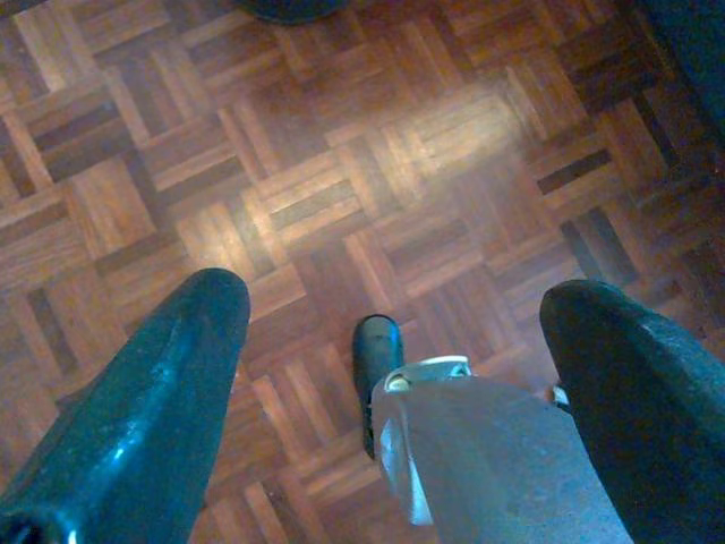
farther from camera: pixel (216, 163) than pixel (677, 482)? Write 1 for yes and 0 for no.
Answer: 1
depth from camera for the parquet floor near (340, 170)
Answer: 0.667m
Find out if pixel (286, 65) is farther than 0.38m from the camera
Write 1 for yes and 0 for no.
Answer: 1
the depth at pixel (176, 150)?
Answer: 0.663m
